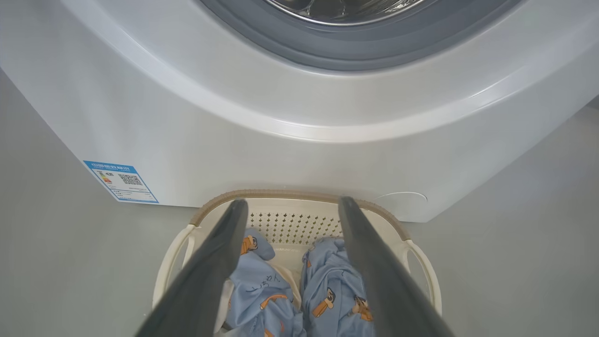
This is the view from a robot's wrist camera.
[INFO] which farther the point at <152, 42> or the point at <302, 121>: the point at <302, 121>
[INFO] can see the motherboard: no
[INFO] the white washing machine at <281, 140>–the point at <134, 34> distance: 6.4 in
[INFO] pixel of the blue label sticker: <120, 181>
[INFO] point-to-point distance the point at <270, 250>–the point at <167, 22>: 11.9 in
